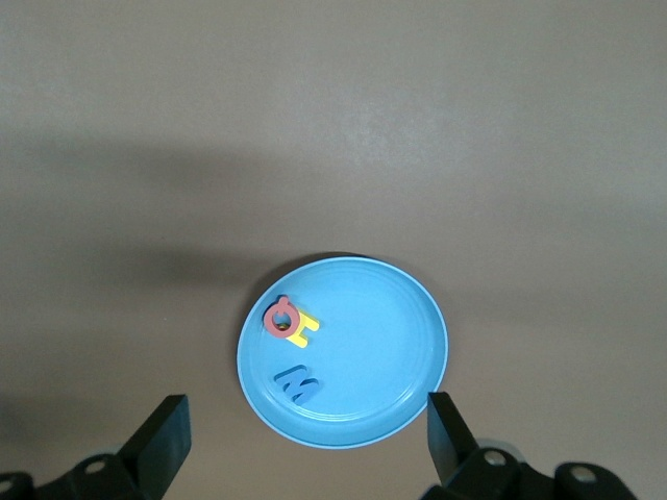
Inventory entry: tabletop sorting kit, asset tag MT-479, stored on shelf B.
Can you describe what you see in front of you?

A round plate with a few small colorful letter-like pieces on it sits on a plain greyish-brown surface, with two black gripper fingers at the bottom edge.

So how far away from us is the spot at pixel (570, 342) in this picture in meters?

0.426

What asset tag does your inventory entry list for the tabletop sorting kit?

MT-479

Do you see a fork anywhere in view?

No, there's no fork.

